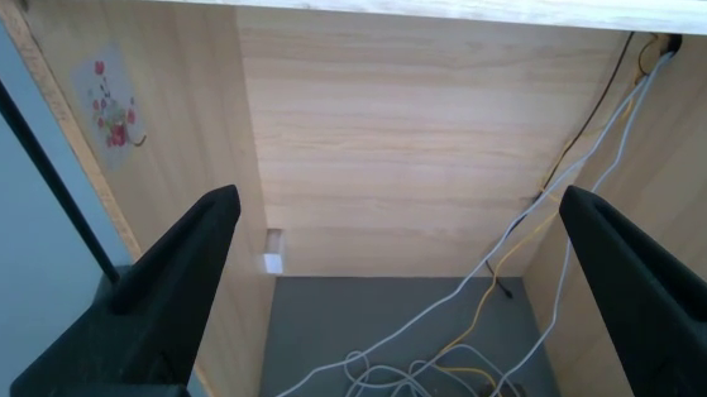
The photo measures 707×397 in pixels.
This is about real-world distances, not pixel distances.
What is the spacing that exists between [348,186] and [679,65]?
25.20 inches

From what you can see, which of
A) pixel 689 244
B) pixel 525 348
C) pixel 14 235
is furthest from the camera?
pixel 14 235

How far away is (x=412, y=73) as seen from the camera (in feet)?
2.553

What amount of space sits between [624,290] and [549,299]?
1084mm

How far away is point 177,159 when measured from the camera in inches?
18.38

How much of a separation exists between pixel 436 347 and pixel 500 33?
2.411 ft

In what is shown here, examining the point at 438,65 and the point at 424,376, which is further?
the point at 424,376

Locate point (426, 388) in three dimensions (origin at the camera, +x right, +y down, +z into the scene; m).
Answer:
(0.176, 0.455, 0.997)

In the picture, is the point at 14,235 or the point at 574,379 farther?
the point at 14,235

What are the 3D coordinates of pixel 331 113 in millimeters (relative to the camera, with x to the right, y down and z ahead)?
(-39, -159, 825)

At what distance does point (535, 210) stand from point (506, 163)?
176 millimetres

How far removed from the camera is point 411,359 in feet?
3.406

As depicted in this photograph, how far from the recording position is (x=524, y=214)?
40.78 inches

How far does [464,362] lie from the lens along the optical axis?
1038 mm

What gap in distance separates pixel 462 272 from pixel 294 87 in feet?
2.328

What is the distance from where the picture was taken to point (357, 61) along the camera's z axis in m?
0.758

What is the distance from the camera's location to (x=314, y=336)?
1.065 metres

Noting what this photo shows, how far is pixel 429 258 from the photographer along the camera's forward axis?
1.144 metres

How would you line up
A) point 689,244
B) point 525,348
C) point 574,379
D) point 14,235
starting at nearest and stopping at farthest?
point 689,244, point 574,379, point 525,348, point 14,235

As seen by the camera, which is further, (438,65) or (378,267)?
(378,267)

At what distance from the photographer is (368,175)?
93.4 cm

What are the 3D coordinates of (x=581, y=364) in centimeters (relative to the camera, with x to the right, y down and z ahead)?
(51.4, 37.6, 93.1)

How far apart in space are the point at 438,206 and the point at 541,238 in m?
0.313
